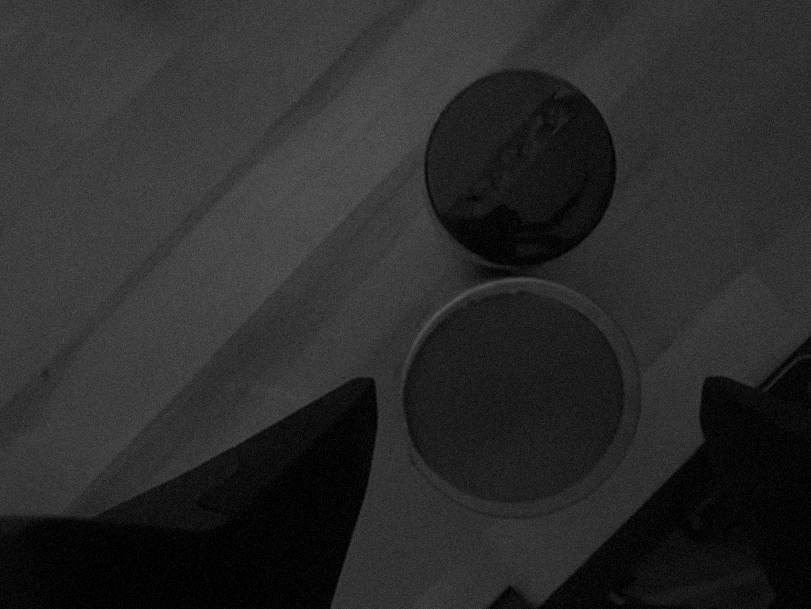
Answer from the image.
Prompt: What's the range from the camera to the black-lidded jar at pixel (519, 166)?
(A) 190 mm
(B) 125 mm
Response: (B)

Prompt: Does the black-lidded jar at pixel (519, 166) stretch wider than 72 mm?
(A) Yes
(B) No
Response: (B)

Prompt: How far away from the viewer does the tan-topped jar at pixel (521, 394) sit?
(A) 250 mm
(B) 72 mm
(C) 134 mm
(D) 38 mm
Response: (C)

